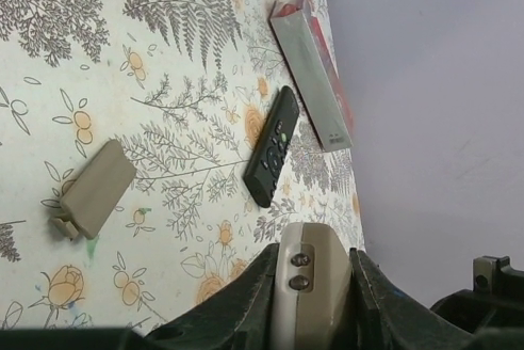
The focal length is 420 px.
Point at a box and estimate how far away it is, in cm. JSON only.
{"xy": [295, 26], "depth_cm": 45.2}
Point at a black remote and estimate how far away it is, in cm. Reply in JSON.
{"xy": [264, 165], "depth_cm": 36.5}
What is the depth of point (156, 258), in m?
0.24
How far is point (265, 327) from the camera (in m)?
0.09
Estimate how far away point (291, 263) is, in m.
0.11
